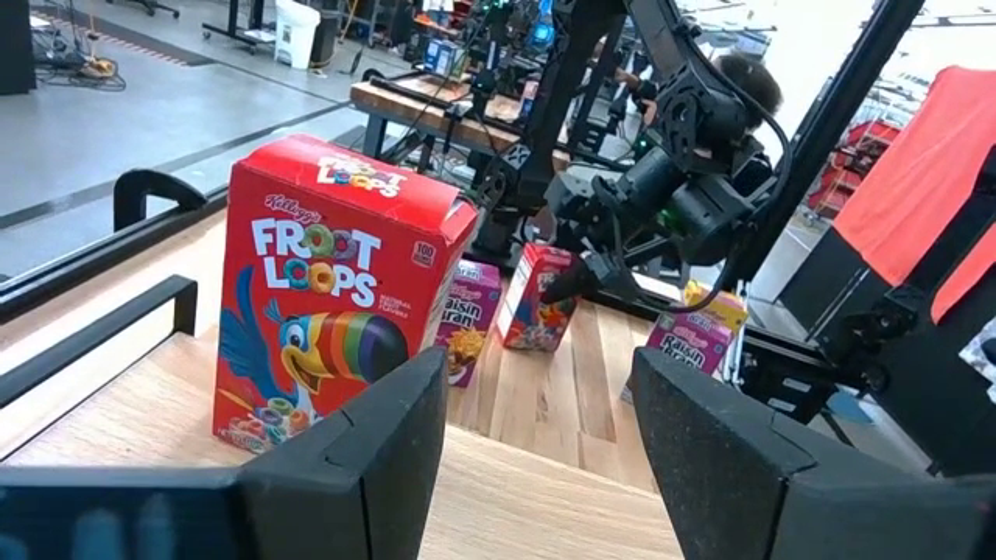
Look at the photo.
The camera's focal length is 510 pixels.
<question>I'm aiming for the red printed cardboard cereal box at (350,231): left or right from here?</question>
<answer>left</answer>
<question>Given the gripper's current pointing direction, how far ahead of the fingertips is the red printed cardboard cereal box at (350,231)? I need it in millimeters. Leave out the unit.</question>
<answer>55</answer>
